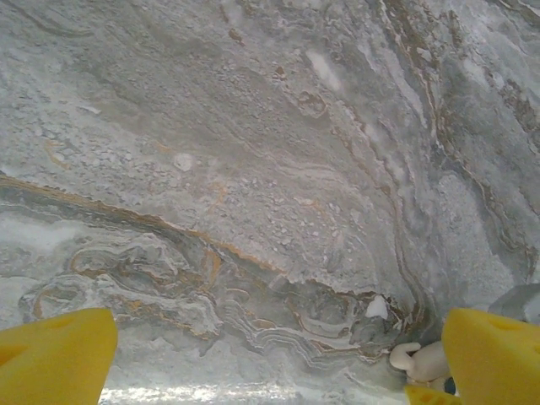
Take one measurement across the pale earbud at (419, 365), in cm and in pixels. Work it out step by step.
Real span ≈ 2.9 cm
Edges: (418, 343), (421, 382)
Span in pixels = √((421 - 418)² + (382 - 343)²) = 39 px
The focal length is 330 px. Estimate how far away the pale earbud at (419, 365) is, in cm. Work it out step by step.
Depth = focal length · real span / span in pixels = 330 · 2.9 / 39 = 24.5 cm
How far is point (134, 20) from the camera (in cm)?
17.7
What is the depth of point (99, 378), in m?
0.088
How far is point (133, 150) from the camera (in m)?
0.180
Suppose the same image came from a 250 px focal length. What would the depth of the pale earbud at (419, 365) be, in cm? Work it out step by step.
Depth = focal length · real span / span in pixels = 250 · 2.9 / 39 = 18.6 cm
